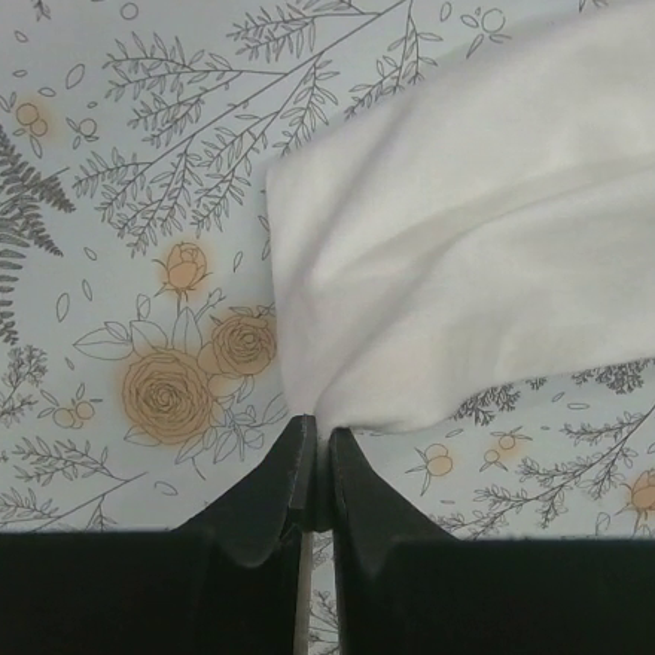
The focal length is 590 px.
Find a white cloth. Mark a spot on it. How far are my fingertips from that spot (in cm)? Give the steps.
Where the fingertips would meet: at (319, 433), depth ~ 14.9 cm
White cloth: at (585, 200), depth ~ 20.0 cm
Forward = object depth - fingertip depth = 20.0 - 14.9 = 5.1 cm
Right of the fingertips ~ 9.1 cm
Down from the fingertips ~ -7.4 cm
Total distance = sqrt(forward**2 + right**2 + down**2) = sqrt(5.1**2 + 9.1**2 + (-7.4)**2) = 12.8 cm
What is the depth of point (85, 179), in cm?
23.1
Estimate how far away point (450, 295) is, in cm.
19.8
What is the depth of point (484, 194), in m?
0.198
